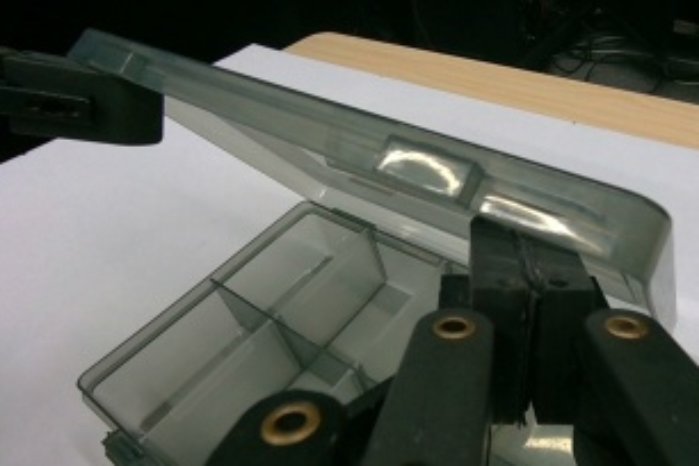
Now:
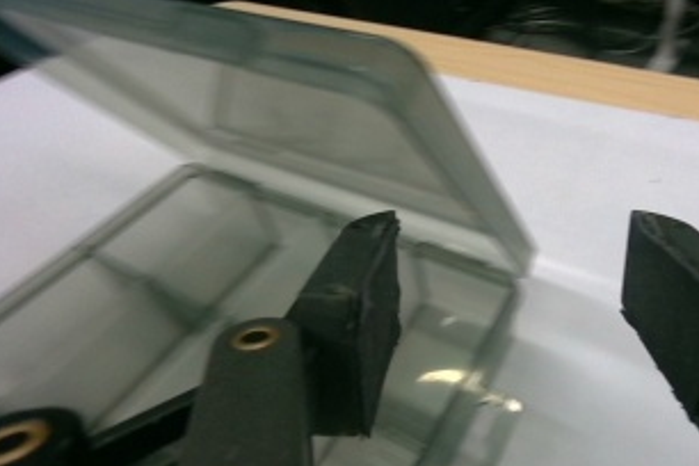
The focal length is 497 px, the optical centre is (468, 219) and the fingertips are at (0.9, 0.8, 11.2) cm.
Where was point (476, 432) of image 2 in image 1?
out of view
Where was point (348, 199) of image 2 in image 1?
[464, 247]
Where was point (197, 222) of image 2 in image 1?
[315, 259]
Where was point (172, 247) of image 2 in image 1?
[292, 282]
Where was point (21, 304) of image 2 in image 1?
[163, 331]
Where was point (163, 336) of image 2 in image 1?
[282, 371]
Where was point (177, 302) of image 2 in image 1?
[295, 338]
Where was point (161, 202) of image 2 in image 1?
[281, 236]
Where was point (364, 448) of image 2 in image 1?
out of view
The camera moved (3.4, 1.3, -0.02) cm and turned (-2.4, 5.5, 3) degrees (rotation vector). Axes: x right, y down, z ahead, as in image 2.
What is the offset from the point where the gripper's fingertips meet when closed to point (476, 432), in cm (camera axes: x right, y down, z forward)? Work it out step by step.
In image 1: out of view, so can't triangulate
Depth: about 15.6 cm
Right of the camera = (x - centre x) * depth / focal length = (476 - 468) * 15.6 / 497 = 0.3 cm
Down from the camera = (y - centre y) * depth / focal length = (432 - 219) * 15.6 / 497 = 6.7 cm
From the fingertips = (right, down, depth) - fingertips = (0.3, 6.7, 15.6) - (0.9, 0.8, 11.2) = (-0.6, 5.9, 4.4) cm
Would the fingertips close on that exact spot? no
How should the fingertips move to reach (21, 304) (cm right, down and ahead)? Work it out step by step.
In image 1: (163, 331)
Lens distortion: small
Without the rotation = (163, 331) rotated by (2.4, -5.5, -3) degrees = (103, 334)
Parallax in x = 103 - 21 = 82 px
Pixels from centre = 103 - 468 = -365 px
Depth = (focal length * move right - pixels from centre * move ahead) / parallax = (497 * 3.4 - (-365) * (-0.02)) / 82 = (1689.8 - 7.3) / 82 = 1682.5 / 82 = 20.5 cm
Right of the camera: about -18.6 cm
Down from the camera: about 3.6 cm
From the fingertips = (right, down, depth) - fingertips = (-18.6, 3.6, 20.5) - (0.9, 0.8, 11.2) = (-19.5, 2.8, 9.3) cm
Would the fingertips close on that exact spot? no
